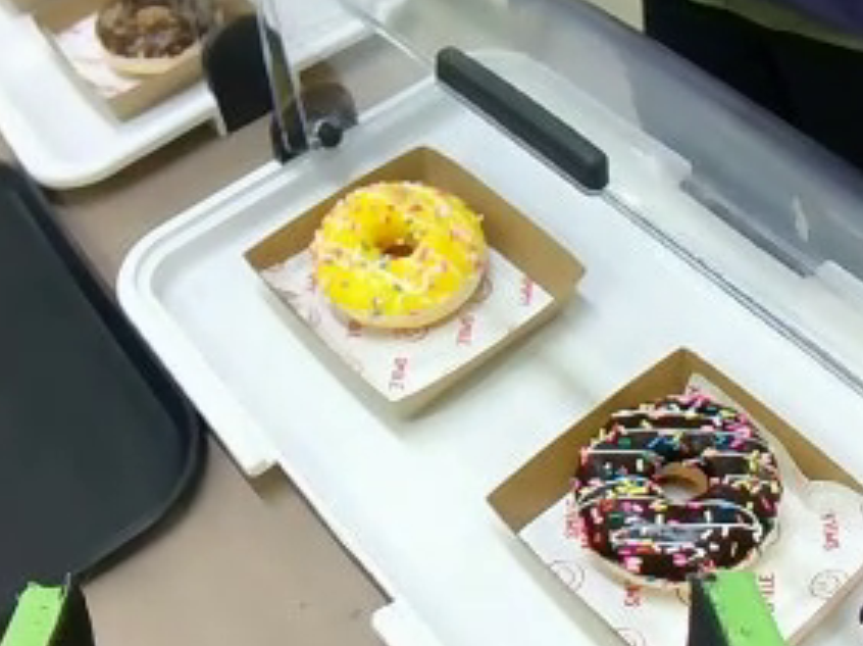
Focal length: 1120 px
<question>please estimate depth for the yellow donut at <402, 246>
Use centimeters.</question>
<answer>I'd estimate 58.3 cm.</answer>
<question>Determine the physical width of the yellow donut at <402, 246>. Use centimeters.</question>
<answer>roughly 8.7 cm</answer>
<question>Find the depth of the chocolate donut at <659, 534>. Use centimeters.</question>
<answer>46.1 cm from the camera.</answer>
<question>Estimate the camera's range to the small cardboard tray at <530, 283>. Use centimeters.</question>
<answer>It's roughly 58.9 cm from the lens.</answer>
